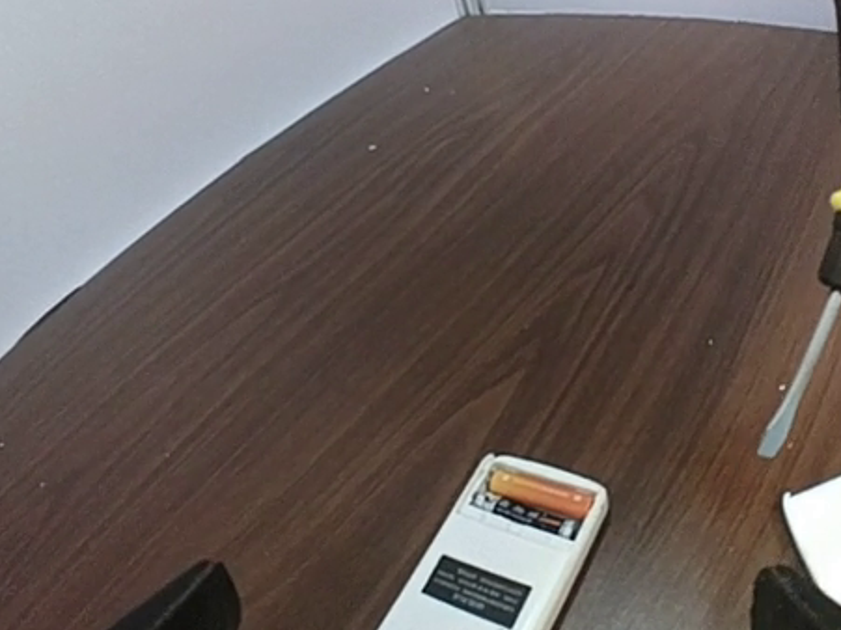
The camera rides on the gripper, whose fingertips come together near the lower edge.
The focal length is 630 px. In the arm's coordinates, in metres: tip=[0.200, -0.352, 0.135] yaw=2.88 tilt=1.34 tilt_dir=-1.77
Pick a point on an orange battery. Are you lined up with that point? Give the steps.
Orange battery: at (551, 496)
Spot straight below the gripper: below the image
Gap right in the image ≈ -0.004 m
Gap up in the image ≈ 0.089 m
Image right, in the arm's axes = (cos(yaw), sin(yaw)) = (cos(2.88), sin(2.88)) = (-0.966, 0.259)
Image up, in the arm's axes = (-sin(yaw), cos(yaw)) = (-0.259, -0.966)
Move = gap right × image right + gap up × image up = -0.004 × (-0.966, 0.259) + 0.089 × (-0.259, -0.966) = (-0.019, -0.087) m
Goal = tip + move = (0.200, -0.352) + (-0.019, -0.087) = (0.181, -0.439) m
Length of the move = √((-0.019)² + (-0.087)²) = 0.089 m
Lined up (within 0.02 m)? 0.089 ≥ 0.02, so no
